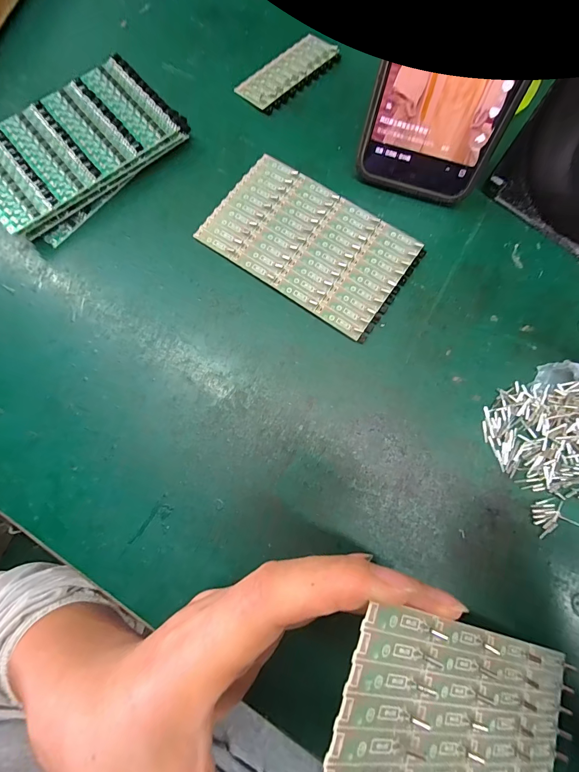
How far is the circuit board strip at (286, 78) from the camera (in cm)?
25.1
